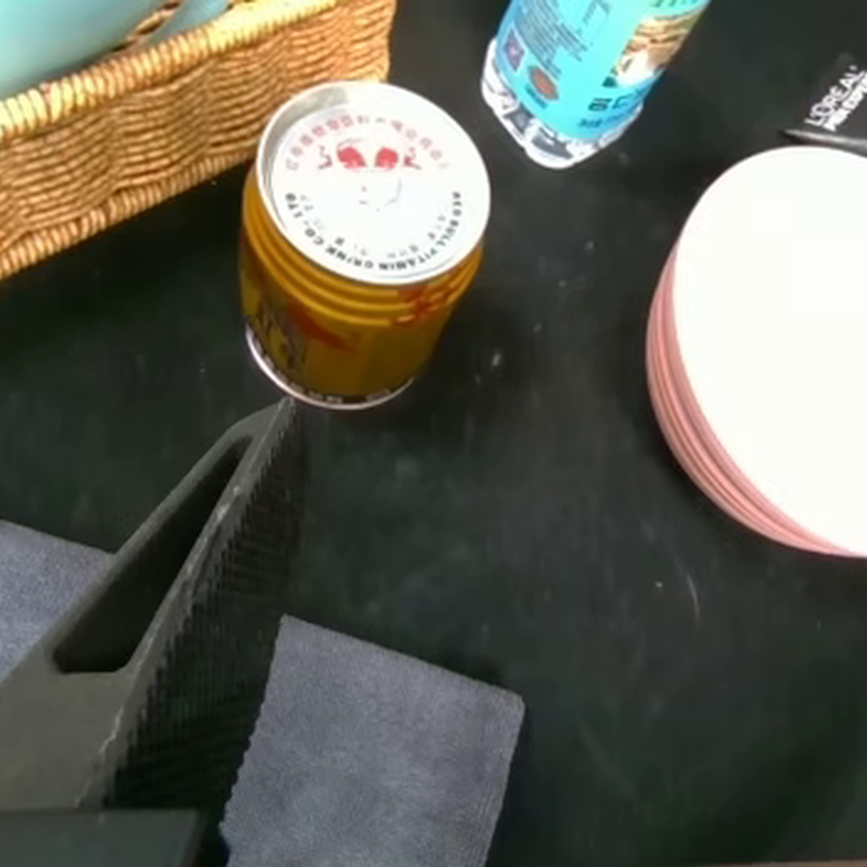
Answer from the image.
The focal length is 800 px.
0.1 metres of clearance, enough for the can at (365, 195)? Yes or no?
Yes.

Estimate depth: the can at (365, 195).
0.194 metres.

